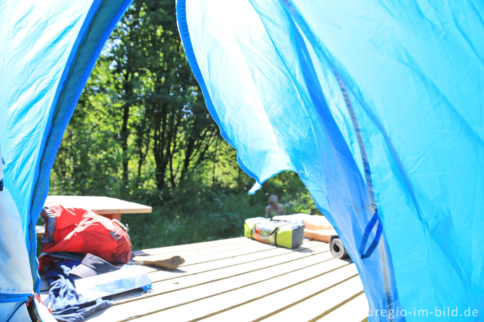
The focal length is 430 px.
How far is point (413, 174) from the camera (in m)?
1.412
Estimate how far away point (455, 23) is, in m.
1.331
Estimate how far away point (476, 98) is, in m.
1.329
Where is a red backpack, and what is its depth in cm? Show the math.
Pixel: (83, 235)
Endpoints: (45, 228), (130, 243)
Span in the image = √((130 − 45)² + (243 − 228)²) = 86 px
Real span ≈ 51.6 cm
Depth = focal length × real span / span in the image = 430 × 51.6 / 86 = 258.0 cm
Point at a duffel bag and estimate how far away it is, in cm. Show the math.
Pixel: (275, 232)
Endpoints: (244, 226), (303, 236)
Span in the image = √((303 − 244)² + (236 − 226)²) = 60 px
Real span ≈ 49.8 cm
Depth = focal length × real span / span in the image = 430 × 49.8 / 60 = 356.9 cm
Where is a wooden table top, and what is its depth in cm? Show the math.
Pixel: (98, 204)
Endpoints: (45, 199), (151, 209)
Span in the image = √((151 − 45)² + (209 − 199)²) = 106 px
Real span ≈ 78.9 cm
Depth = focal length × real span / span in the image = 430 × 78.9 / 106 = 320.1 cm
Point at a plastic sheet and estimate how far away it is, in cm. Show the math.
Pixel: (113, 282)
Endpoints: (76, 290), (147, 275)
Span in the image = √((147 − 76)² + (290 − 275)²) = 73 px
Real span ≈ 38.0 cm
Depth = focal length × real span / span in the image = 430 × 38.0 / 73 = 223.8 cm
